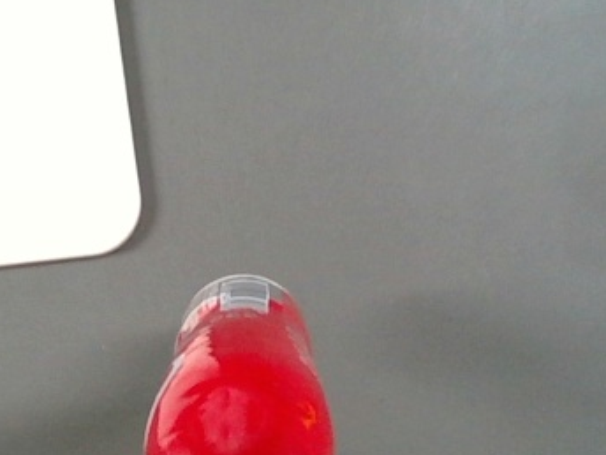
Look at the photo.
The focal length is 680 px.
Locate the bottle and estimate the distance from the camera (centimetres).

[236, 427], 15 cm

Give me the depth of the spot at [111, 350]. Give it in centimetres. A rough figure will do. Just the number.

45

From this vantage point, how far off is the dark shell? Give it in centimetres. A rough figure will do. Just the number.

can't see any dark shell

